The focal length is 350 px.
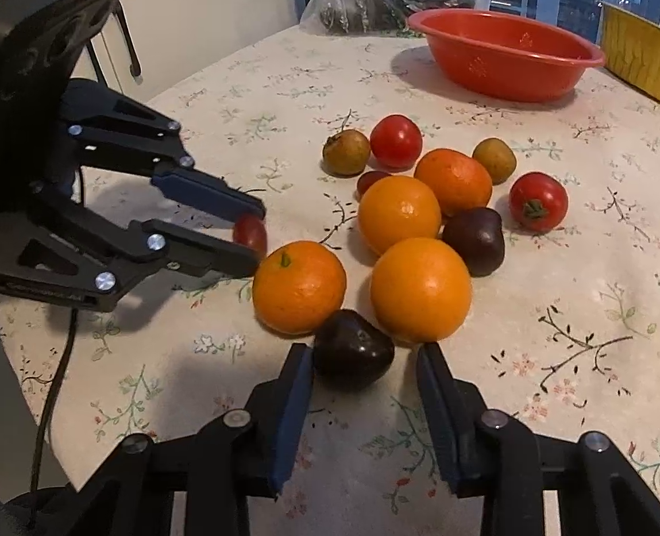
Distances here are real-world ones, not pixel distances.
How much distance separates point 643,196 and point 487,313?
161 millimetres

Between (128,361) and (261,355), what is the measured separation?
0.070 metres

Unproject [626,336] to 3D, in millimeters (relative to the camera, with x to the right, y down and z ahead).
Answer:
(129, 31, 112)

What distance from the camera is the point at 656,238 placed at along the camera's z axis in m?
0.140

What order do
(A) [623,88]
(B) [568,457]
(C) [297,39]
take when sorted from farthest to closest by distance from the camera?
(C) [297,39]
(A) [623,88]
(B) [568,457]

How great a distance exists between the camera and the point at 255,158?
0.229 meters

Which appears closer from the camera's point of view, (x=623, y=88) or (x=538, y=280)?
(x=538, y=280)

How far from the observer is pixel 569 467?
57mm

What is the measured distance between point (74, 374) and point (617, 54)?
63.5 cm

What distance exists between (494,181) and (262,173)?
0.142 m

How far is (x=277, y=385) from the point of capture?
3.63 inches

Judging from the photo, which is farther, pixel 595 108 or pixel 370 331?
pixel 595 108

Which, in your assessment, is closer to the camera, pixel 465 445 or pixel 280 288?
pixel 465 445

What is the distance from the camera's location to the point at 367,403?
121 millimetres

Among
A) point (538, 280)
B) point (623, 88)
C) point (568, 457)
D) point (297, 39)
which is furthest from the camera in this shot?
point (297, 39)

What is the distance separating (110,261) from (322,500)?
118 millimetres

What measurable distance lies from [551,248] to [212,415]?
0.172 meters

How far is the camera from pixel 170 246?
138mm

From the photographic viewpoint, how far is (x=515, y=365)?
0.393 feet

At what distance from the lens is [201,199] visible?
0.548 ft

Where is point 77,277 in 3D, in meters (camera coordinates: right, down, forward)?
(-0.093, 0.004, 0.105)

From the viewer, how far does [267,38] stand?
480 mm

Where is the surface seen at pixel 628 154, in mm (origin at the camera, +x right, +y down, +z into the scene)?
(234, -91, 194)
